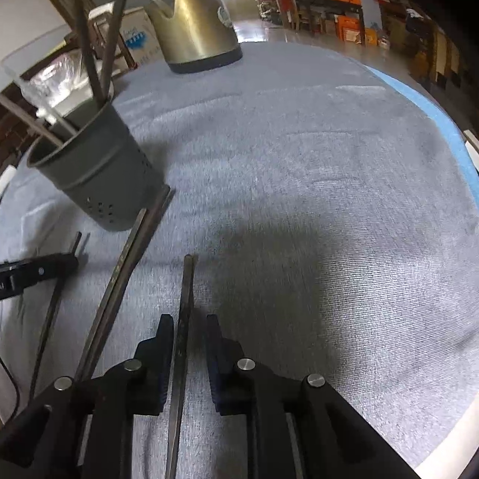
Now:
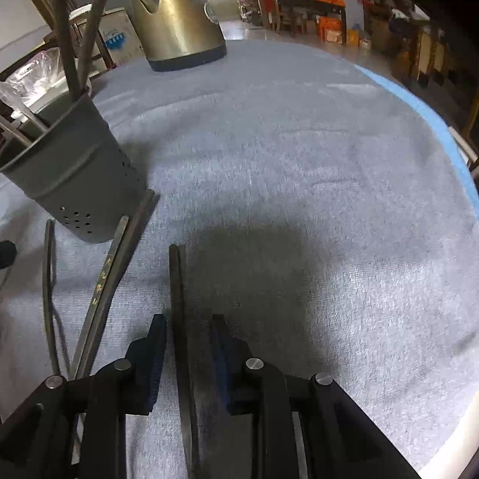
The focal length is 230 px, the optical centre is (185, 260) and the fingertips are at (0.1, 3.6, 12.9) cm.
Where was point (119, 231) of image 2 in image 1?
[137, 222]
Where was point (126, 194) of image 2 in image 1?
[144, 189]
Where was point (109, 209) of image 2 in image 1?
[129, 202]
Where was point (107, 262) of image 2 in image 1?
[125, 248]
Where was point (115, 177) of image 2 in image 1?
[135, 175]
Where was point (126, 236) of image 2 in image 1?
[143, 226]
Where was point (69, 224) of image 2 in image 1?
[93, 214]
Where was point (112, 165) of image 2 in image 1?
[132, 164]
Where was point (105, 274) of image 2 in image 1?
[123, 258]
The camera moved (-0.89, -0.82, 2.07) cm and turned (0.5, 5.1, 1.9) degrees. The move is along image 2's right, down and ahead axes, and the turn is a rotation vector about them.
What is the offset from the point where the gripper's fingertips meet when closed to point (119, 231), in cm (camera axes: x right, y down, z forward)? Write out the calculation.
Match in image 1: (137, 222)
Lens distortion: small
With the camera's turn undone = (137, 222) rotated by (-0.5, -5.1, -1.9) degrees = (114, 225)
Parallax in y = 225 − 231 = -6 px, too small to triangulate
Depth by eye ≈ 16.5 cm
Right of the camera ≈ -4.9 cm
Down from the camera ≈ -2.2 cm
Offset = (right, down, depth) − fingertips = (-4.9, -2.2, 16.5) − (0.1, 3.6, 12.9) = (-5.0, -5.8, 3.6) cm
Between the fingers? no
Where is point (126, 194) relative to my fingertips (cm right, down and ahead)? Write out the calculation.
Match in image 1: (144, 189)
Lens distortion: small
With the camera's turn undone = (144, 189) rotated by (-0.5, -5.1, -1.9) degrees = (120, 192)
Parallax in x = 120 − 126 = -6 px, too small to triangulate
Depth by eye ≈ 16.0 cm
Right of the camera ≈ -4.3 cm
Down from the camera ≈ -4.9 cm
Offset = (right, down, depth) − fingertips = (-4.3, -4.9, 16.0) − (0.1, 3.6, 12.9) = (-4.4, -8.5, 3.1) cm
Between the fingers? no
